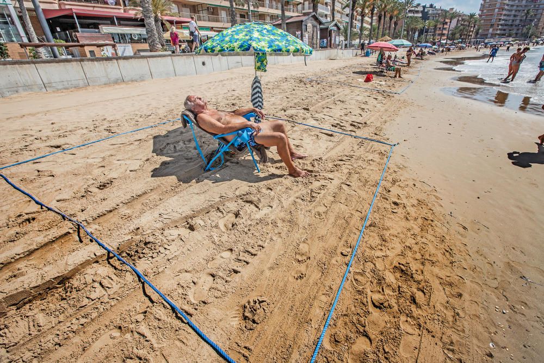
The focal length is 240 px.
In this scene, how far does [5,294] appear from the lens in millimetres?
1805

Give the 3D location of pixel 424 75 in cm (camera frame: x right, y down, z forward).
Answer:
(995, -692, 1574)

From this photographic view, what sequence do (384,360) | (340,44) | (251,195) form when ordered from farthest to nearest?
(340,44) → (251,195) → (384,360)

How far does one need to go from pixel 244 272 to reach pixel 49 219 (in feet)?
7.15

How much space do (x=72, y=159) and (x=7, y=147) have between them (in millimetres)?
1374

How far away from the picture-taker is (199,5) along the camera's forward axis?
3195 centimetres

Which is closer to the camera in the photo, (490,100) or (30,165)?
(30,165)

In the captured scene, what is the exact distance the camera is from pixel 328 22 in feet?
115

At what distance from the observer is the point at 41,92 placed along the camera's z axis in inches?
328

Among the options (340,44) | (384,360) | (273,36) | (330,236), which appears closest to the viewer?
(384,360)

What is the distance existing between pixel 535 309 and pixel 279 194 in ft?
8.34

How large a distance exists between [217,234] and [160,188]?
3.89 ft

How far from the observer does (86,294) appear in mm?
1896

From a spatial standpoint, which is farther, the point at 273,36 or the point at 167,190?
the point at 273,36

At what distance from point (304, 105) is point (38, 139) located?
5821 millimetres

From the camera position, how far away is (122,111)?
238 inches

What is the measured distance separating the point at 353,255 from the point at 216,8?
40.0 metres

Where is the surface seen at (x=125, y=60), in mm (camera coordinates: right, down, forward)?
(-6286, -5178, 10352)

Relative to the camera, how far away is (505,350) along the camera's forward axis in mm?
1738

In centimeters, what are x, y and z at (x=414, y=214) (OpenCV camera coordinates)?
(177, 41, 301)

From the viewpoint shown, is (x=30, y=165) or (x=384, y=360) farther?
(x=30, y=165)

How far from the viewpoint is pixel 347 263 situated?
7.47 ft

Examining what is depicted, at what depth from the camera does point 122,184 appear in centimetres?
321
